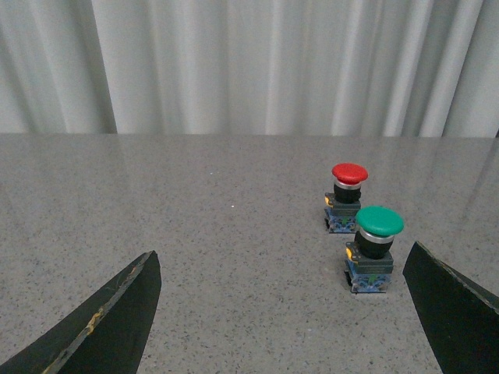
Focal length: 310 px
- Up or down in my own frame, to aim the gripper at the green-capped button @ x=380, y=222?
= down
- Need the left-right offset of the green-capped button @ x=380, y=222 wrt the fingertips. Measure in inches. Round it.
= 4 to the right
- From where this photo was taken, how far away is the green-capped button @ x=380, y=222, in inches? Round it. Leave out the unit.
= 10
